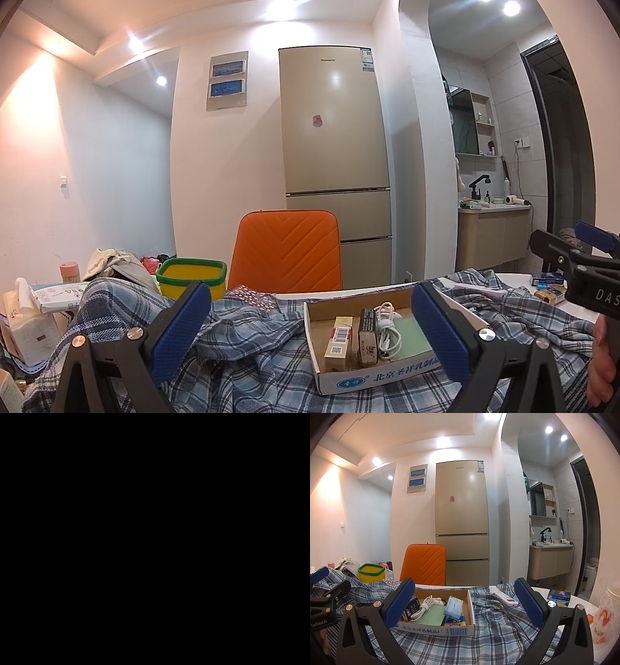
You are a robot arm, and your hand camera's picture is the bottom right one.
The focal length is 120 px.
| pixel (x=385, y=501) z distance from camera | 9 feet |
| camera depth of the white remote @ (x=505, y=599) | 1 foot |
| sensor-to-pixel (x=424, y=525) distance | 5 feet |
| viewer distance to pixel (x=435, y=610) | 1 foot |
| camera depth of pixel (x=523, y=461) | 5 feet |
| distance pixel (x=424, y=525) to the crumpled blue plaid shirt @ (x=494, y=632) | 5 feet |
